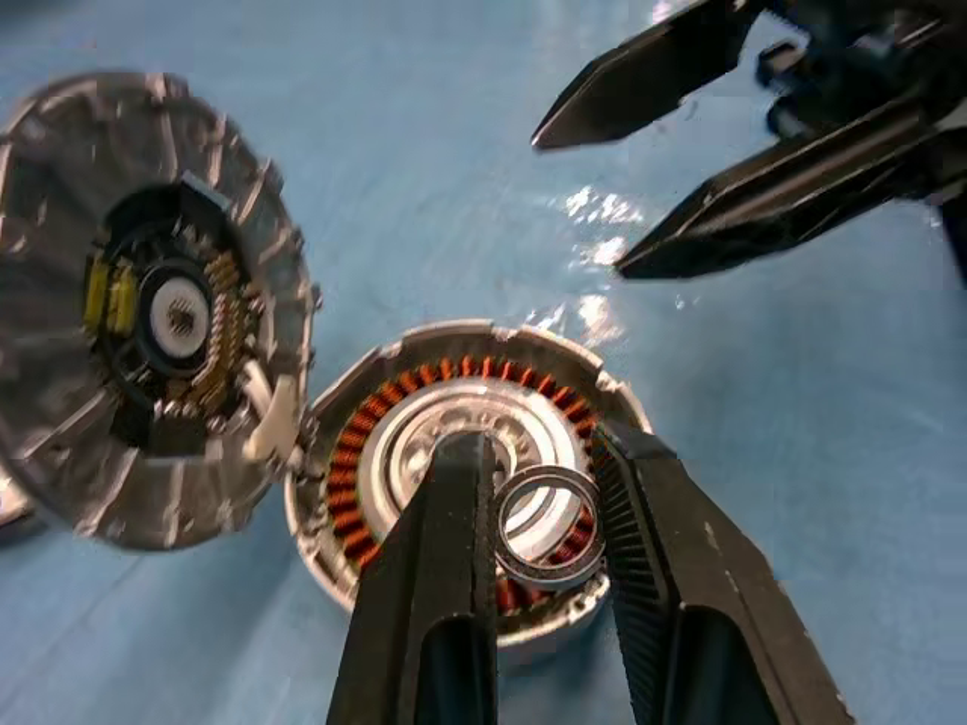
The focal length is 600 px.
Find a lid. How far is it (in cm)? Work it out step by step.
Pixel: (156, 354)
Endpoints: (159, 74), (159, 549)
Span in pixels = 549 - 74 = 475 px
Actual span ≈ 9.2 cm
Depth = focal length × actual span / span in pixels = 600 × 9.2 / 475 = 11.6 cm
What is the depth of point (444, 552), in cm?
7.0
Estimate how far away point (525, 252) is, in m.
0.260
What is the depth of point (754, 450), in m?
0.197
